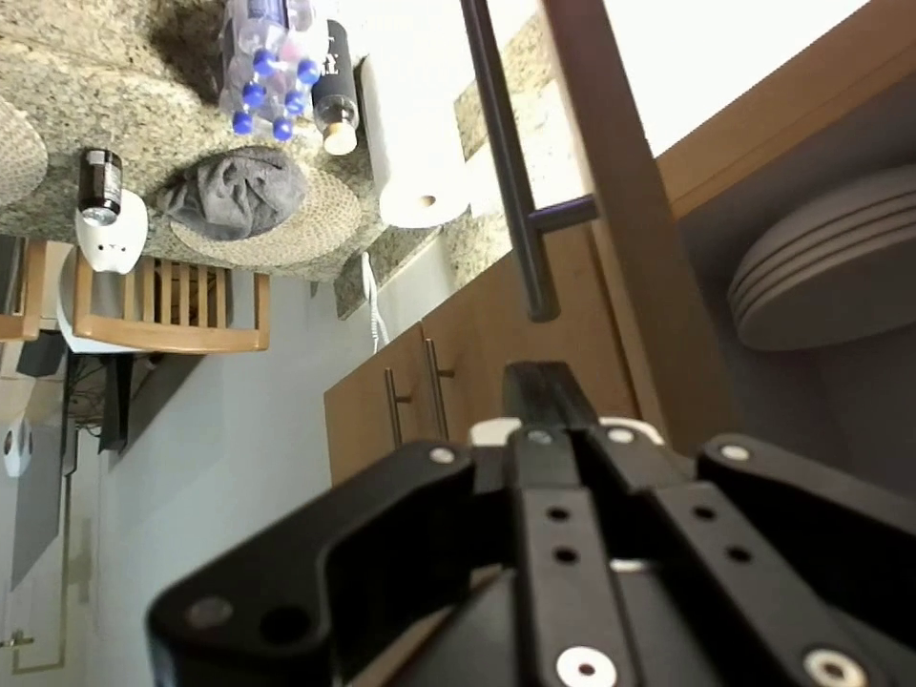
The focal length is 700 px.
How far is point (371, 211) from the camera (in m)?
1.432
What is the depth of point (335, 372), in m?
1.706
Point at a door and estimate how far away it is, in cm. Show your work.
Pixel: (641, 228)
Opposite edges: (594, 232), (672, 209)
Apparent size = √((672 - 594)² + (232 - 209)²) = 81 px
Physical size ≈ 2.2 cm
Depth = focal length · physical size / apparent size = 700 · 2.2 / 81 = 19.0 cm
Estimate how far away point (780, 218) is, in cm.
58.2
